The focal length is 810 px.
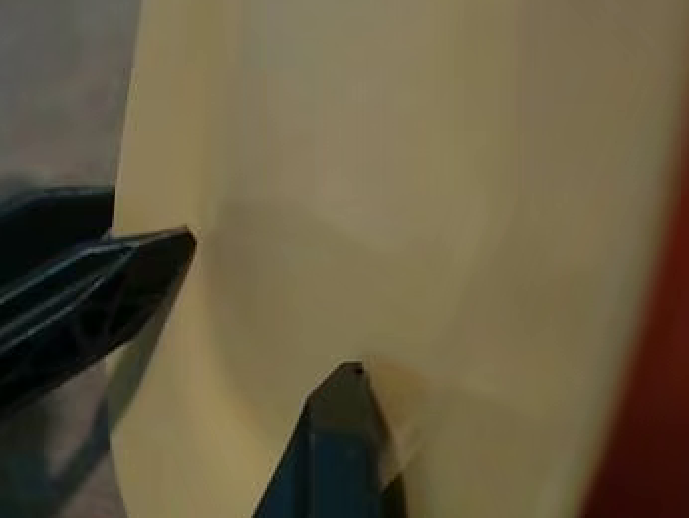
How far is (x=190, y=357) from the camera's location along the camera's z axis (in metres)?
0.168

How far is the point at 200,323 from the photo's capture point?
0.166 m

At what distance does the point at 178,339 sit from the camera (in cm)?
17.0

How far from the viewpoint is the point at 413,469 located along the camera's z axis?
0.081 m

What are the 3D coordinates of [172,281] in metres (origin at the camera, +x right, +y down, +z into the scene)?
(-0.037, 0.005, 0.172)

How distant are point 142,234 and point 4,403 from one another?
0.046 meters

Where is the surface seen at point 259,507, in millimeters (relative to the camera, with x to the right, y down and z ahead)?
(-8, 24, 76)

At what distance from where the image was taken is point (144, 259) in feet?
0.560

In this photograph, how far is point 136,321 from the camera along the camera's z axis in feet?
0.572

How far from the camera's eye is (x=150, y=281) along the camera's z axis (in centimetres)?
17.2

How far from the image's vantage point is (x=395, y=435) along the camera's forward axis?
0.288 feet

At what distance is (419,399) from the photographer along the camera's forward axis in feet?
0.296

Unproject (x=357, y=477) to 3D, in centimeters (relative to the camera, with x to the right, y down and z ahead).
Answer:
(0.1, 2.0, 7.3)

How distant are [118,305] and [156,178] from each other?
3.0 centimetres
